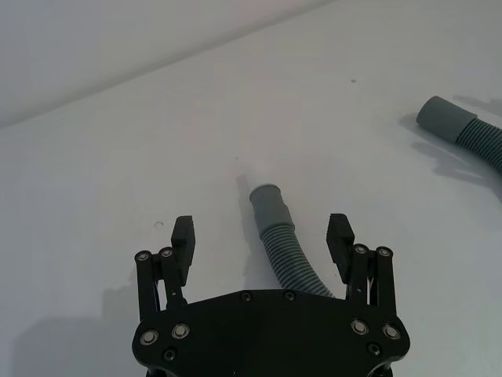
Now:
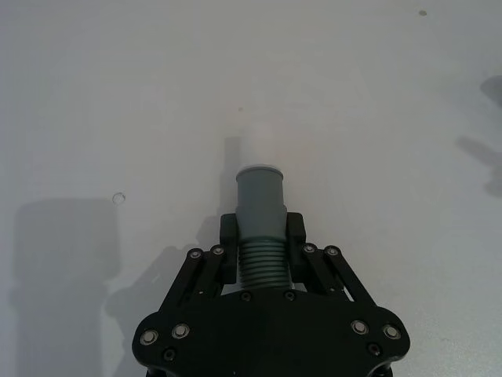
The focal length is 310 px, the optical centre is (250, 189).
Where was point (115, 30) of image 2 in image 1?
[145, 117]
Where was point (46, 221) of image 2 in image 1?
[112, 241]
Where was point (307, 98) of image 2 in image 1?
[279, 144]
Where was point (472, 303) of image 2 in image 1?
[411, 261]
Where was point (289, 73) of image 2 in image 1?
[265, 130]
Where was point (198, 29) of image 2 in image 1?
[200, 110]
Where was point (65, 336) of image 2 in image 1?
[132, 312]
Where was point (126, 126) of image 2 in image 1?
[159, 175]
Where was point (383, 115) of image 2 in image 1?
[333, 148]
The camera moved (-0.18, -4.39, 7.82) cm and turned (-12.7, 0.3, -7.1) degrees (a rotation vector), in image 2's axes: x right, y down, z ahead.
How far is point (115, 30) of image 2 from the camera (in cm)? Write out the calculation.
In image 1: (145, 117)
Lens distortion: small
With the camera's turn undone = (145, 117) rotated by (12.7, -0.3, 7.1) degrees = (149, 25)
Disparity in x = 149 − 115 = 34 px
Pixels from centre = 149 − 250 = -101 px
Depth = (focal length × move right − pixels from centre × move ahead) / disparity = (310 × (-0.18) − (-101) × 7.82) / 34 = (-55.8 − (-789.82)) / 34 = 734.02 / 34 = 21.6 cm
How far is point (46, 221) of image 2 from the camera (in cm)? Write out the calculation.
In image 1: (112, 241)
Lens distortion: small
With the camera's turn undone = (112, 241) rotated by (12.7, -0.3, 7.1) degrees = (110, 155)
Disparity in y = 155 − 221 = -66 px
Pixels from centre = 155 − 189 = -34 px
Depth = (focal length × move down − pixels from centre × move ahead) / disparity = (310 × (-4.39) − (-34) × 7.82) / (-66) = (-1360.9 − (-265.88)) / (-66) = -1095.02 / (-66) = 16.6 cm
